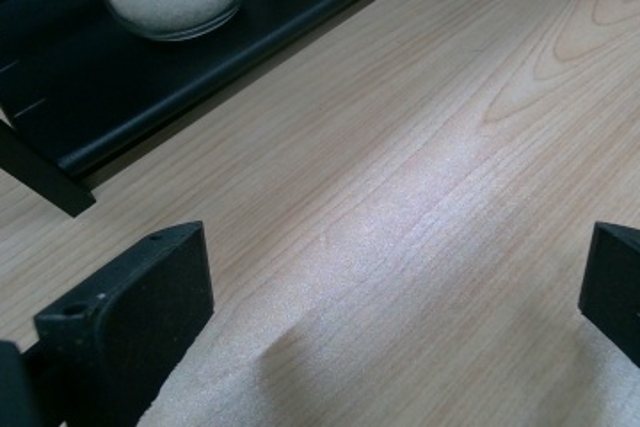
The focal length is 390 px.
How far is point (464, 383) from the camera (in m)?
0.097
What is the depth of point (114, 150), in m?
0.150
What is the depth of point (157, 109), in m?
0.155
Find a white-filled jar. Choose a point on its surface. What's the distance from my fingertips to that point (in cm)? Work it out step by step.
Where the fingertips would meet: pixel (390, 236), depth: about 11.2 cm
White-filled jar: pixel (162, 20), depth: about 17.0 cm
Ahead = object depth - fingertip depth = 17.0 - 11.2 = 5.8 cm
Right of the fingertips: about -9.6 cm
Down from the fingertips: about -9.2 cm
Straight-line distance = sqrt(ahead^2 + right^2 + down^2) = sqrt(5.8^2 + (-9.6)^2 + (-9.2)^2) = 14.5 cm
